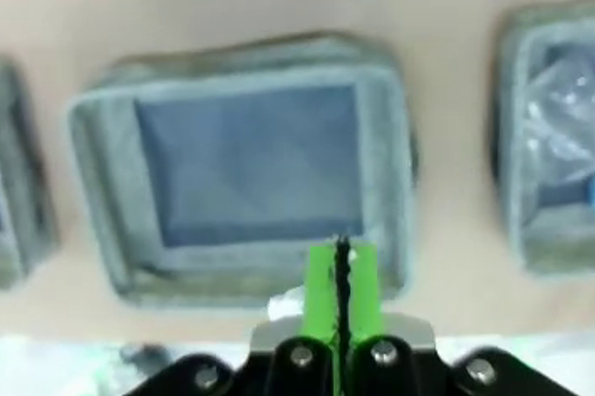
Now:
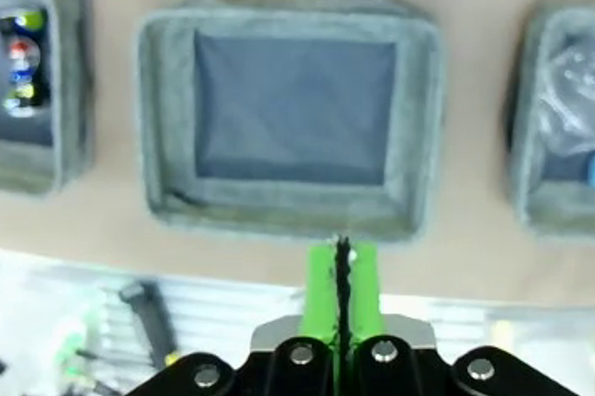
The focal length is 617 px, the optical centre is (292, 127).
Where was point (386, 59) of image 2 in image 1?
[345, 103]
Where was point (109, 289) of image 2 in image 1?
[111, 348]
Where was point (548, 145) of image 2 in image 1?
[540, 174]
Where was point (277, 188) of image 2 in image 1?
[251, 251]
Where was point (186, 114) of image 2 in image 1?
[143, 187]
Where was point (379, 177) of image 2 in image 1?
[358, 226]
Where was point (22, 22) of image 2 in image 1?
out of view
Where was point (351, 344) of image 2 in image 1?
on the gripper
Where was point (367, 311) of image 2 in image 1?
on the gripper
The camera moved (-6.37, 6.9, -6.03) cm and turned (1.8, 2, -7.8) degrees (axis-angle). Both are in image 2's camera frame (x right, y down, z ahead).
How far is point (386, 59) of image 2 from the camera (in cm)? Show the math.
Same point in image 1: (345, 103)
Lens distortion: small
Corrected for the turn = (345, 103) rotated by (-1.8, -2, 7.8) degrees = (325, 128)
Disparity in y = 128 − 59 = 69 px
Pixels from centre = 128 − 127 = 1 px
Depth = (focal length × move down − pixels from centre × move ahead) ÷ disparity = (617 × 6.9 − 1 × (-6.03)) ÷ 69 = (4257.3 − (-6.03)) ÷ 69 = 4263.33 ÷ 69 = 61.8 cm
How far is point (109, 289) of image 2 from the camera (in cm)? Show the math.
Same point in image 1: (111, 348)
Lens distortion: too large to triangulate
Estimated depth ≈ 89.4 cm
